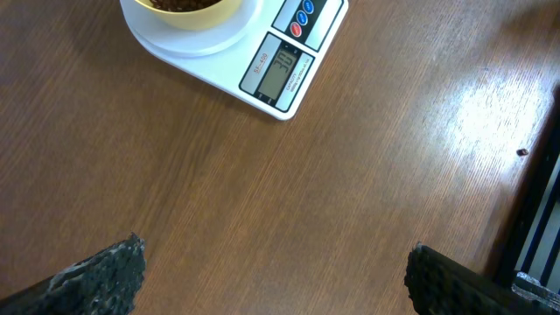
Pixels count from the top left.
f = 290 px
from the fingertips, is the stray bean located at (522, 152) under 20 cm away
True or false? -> false
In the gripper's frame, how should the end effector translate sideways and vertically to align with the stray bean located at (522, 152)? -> right 26.4 cm; down 5.7 cm
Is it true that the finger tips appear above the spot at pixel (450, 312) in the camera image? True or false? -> true
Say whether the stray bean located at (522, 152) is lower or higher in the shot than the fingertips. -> higher
